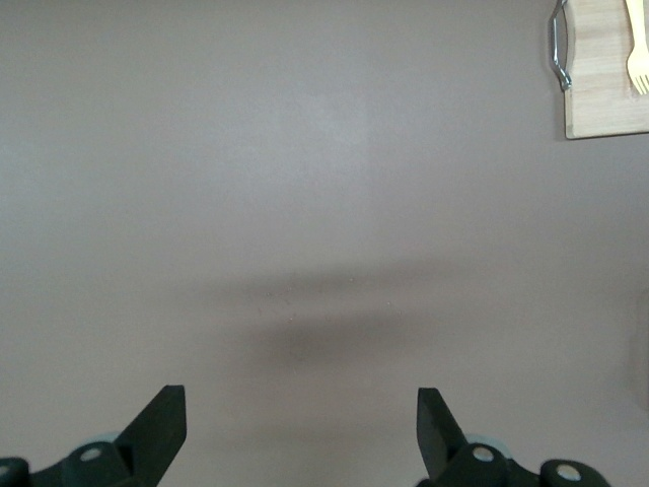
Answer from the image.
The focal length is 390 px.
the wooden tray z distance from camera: 48.6 cm
